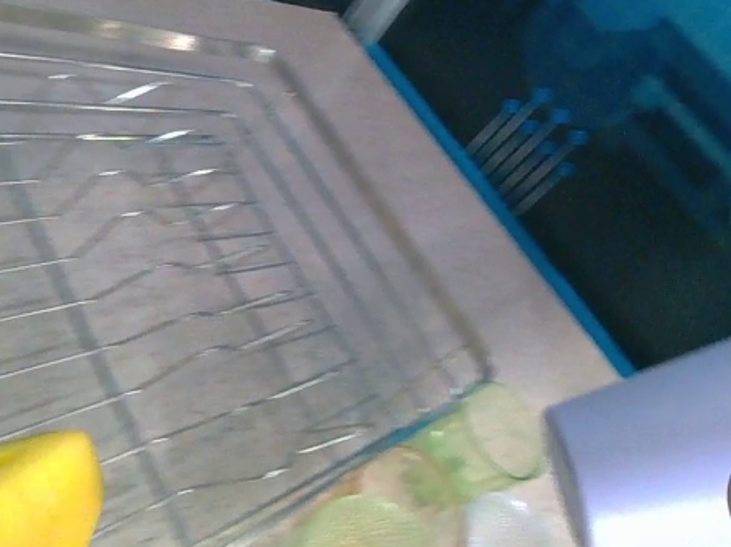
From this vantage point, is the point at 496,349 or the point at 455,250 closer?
the point at 496,349

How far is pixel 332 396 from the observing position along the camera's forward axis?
46.7cm

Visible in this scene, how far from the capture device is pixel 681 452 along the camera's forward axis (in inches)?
8.84

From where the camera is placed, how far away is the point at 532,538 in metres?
0.494

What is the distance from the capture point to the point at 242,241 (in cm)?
50.9

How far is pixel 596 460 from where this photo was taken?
9.19 inches

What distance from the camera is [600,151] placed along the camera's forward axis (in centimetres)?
75.7

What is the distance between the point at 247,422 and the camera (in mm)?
415

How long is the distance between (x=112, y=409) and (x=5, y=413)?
0.053 meters

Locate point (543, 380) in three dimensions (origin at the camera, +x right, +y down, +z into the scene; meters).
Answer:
(0.179, 0.108, 0.633)

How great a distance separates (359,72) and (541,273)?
354 mm

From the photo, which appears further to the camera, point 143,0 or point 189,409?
point 143,0

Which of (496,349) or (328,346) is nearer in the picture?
(328,346)

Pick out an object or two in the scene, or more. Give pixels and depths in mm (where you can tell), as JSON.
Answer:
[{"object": "dish rack", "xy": [127, 255], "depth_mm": 437}, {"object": "lilac cup", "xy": [728, 450]}]

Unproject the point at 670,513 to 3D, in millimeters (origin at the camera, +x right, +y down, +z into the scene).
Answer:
(109, 86, 224)

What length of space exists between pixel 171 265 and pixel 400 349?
7.87 inches

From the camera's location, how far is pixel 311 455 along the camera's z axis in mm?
426

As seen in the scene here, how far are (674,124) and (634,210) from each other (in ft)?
0.362
